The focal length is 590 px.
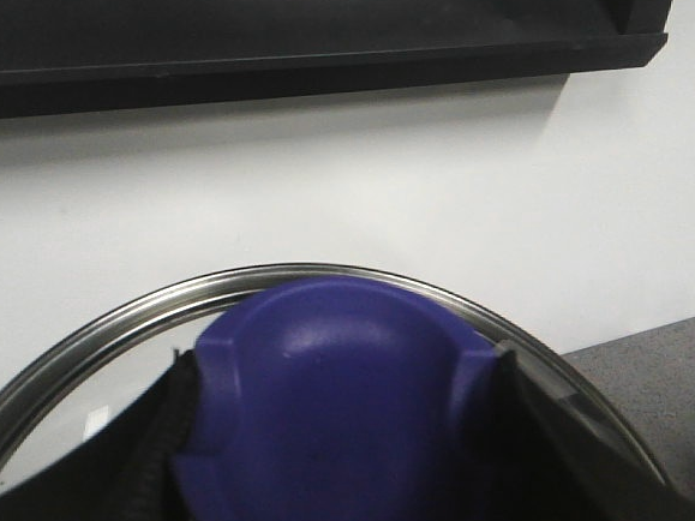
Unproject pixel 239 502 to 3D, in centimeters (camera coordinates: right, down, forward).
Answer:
(-1.7, 3.8, 9.6)

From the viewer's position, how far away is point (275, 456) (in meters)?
0.10

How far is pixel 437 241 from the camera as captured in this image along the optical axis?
47.6cm

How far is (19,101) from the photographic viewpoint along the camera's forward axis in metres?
0.26

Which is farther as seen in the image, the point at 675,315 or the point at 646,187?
the point at 675,315

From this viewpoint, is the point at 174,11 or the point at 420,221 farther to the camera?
the point at 420,221

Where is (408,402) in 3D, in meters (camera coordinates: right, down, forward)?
(0.011, 0.027, 0.113)

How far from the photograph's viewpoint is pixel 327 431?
0.11 meters

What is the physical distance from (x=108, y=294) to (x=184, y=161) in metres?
0.10

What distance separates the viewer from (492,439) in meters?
0.11

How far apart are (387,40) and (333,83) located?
4.0 centimetres

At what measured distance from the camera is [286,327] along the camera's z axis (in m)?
0.12

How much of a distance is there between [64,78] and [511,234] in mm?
366

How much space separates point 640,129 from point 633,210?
0.08m

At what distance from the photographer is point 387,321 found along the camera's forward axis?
0.395ft

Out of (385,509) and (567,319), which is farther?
(567,319)

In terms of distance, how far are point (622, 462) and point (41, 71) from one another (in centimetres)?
26.6

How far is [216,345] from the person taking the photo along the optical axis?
4.28 inches

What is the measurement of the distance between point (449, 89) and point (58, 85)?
0.845ft

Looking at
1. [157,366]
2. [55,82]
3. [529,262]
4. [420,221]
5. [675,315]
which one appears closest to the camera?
[157,366]

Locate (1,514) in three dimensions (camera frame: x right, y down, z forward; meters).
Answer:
(-0.037, 0.027, 0.066)

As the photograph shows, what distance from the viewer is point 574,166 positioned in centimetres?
49.5

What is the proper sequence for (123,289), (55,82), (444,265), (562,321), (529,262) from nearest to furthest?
1. (55,82)
2. (123,289)
3. (444,265)
4. (529,262)
5. (562,321)
